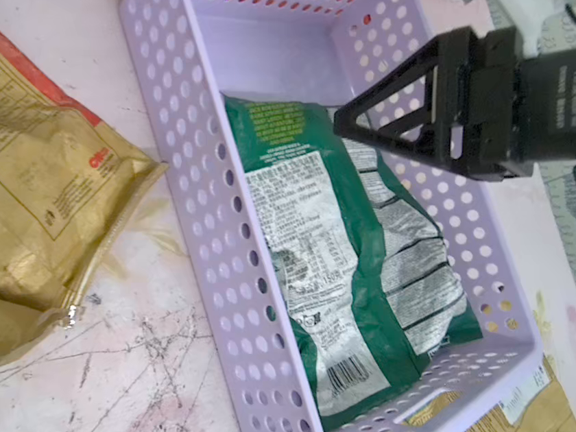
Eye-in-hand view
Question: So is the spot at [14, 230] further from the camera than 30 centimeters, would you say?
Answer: No.

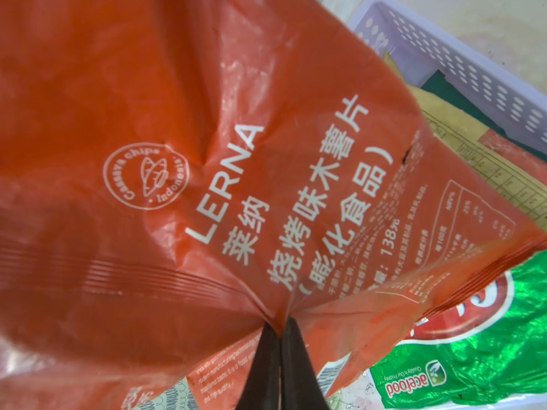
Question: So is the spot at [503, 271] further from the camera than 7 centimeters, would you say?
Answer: Yes.

